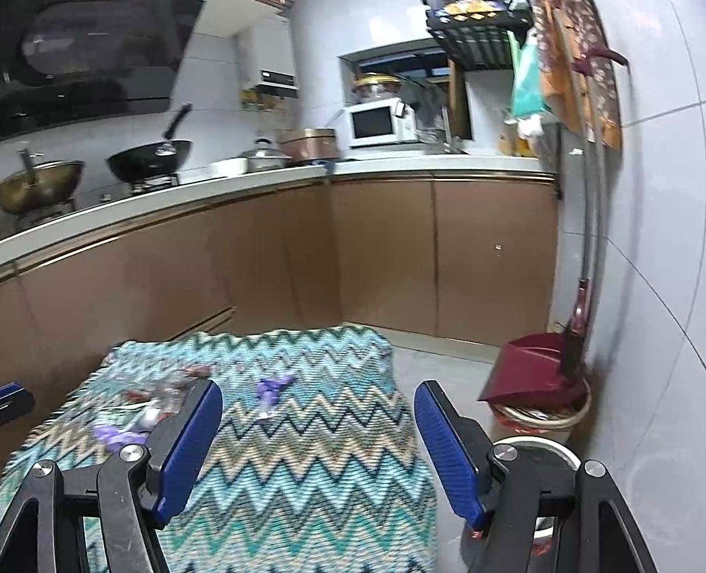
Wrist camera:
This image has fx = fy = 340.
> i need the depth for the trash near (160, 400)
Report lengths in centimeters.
~43.8 centimeters
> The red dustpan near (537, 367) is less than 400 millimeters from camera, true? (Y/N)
N
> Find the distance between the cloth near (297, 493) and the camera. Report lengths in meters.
~0.319 meters
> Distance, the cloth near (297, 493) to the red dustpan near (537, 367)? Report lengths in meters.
~0.678 meters
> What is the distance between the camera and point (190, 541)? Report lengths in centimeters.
~24.5 centimeters
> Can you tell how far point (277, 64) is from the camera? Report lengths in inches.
~60.9 inches
